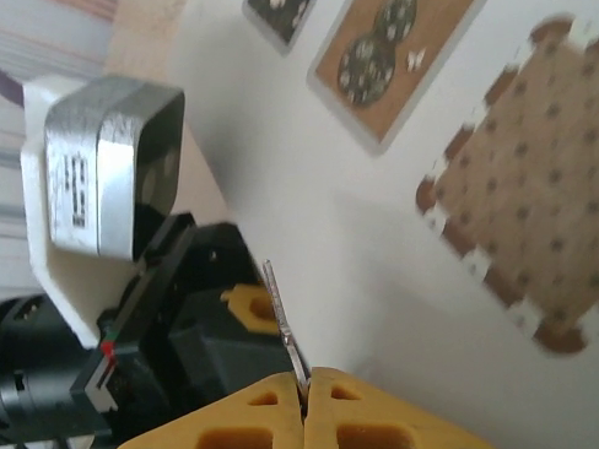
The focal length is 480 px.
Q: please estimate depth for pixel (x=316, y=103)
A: 12.1 cm
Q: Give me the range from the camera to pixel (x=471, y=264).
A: 8.2 cm
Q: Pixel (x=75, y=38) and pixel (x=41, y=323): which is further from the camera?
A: pixel (x=75, y=38)
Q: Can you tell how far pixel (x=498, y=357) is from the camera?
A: 7.7 cm
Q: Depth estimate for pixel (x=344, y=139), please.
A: 11.1 cm
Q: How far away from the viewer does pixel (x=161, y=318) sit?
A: 14.4 cm
